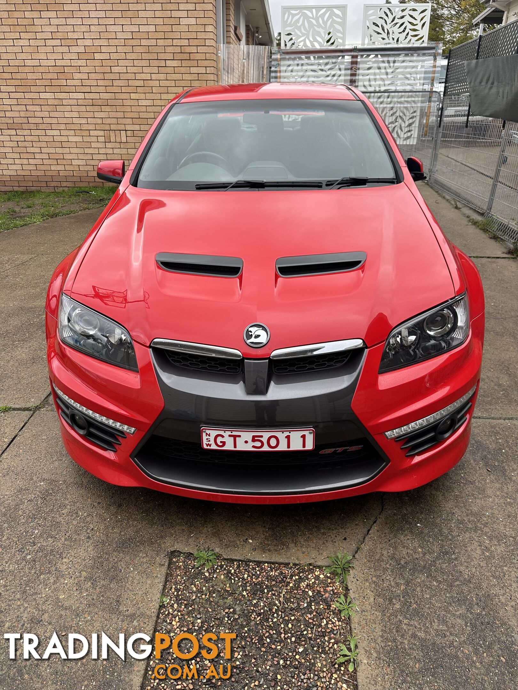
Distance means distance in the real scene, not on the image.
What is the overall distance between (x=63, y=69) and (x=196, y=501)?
328 inches

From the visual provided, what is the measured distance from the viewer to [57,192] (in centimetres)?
883

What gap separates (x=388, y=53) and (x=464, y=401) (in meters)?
12.1

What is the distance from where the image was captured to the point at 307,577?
182 centimetres

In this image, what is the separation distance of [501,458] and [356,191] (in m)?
1.45

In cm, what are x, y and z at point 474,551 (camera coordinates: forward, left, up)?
(192, -81, -78)

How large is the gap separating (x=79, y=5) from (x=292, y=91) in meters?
6.48

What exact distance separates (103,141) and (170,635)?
27.7ft

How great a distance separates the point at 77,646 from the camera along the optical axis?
63.1 inches

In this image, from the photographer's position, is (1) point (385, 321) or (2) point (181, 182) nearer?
(1) point (385, 321)

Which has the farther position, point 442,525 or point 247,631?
point 442,525

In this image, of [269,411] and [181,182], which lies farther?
[181,182]

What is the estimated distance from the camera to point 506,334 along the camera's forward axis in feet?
12.0

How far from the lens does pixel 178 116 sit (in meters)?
3.11

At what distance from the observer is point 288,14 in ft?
42.9

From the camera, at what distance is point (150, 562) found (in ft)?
6.20

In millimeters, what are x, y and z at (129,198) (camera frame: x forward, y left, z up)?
(2549, 644, 730)

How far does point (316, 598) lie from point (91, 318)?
4.16ft

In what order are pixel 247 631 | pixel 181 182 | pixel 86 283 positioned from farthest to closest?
pixel 181 182 > pixel 86 283 > pixel 247 631

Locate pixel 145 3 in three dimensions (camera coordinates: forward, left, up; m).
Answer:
(7.62, 1.68, 5.08)

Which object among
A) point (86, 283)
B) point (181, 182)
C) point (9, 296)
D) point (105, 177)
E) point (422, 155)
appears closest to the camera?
point (86, 283)

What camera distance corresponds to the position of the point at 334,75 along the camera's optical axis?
11.3 m

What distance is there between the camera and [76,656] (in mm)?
1573
